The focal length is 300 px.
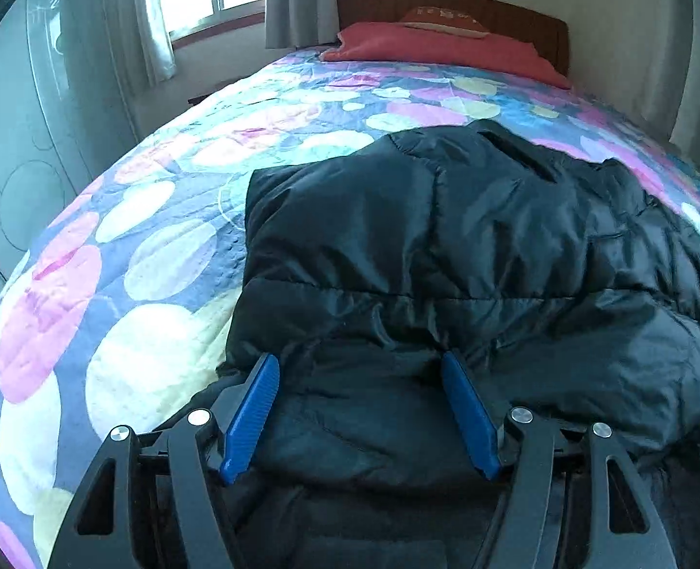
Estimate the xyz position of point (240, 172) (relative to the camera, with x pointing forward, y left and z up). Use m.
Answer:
(0.261, 0.107, 0.108)

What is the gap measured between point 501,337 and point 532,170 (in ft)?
0.49

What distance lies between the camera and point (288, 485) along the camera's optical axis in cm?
8.9

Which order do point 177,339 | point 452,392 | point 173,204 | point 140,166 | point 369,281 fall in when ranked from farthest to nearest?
point 140,166, point 173,204, point 177,339, point 369,281, point 452,392

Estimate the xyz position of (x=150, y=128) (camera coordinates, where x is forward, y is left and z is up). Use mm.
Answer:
(1576, 1461, 1119)

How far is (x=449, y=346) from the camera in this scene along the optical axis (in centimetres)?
10.8

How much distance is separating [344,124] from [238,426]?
0.36 metres

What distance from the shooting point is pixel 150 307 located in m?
0.15

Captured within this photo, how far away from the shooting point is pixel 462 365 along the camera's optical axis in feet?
0.32

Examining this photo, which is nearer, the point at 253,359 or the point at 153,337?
the point at 253,359

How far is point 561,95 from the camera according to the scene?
1.926 ft

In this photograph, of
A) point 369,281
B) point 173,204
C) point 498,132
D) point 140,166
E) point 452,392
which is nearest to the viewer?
point 452,392

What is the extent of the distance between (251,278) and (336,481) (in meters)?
0.09

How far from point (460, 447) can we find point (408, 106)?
0.45 m

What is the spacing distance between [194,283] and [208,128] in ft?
1.20

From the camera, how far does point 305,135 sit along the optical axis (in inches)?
12.52

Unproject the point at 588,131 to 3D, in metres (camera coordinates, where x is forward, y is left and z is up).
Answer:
(0.367, -0.445, 0.289)

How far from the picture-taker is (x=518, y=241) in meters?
0.11

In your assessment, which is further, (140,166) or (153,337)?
(140,166)

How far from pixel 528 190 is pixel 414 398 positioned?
0.391 feet

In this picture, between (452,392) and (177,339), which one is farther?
(177,339)

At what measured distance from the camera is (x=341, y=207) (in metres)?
0.12

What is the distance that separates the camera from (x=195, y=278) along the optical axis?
169 mm
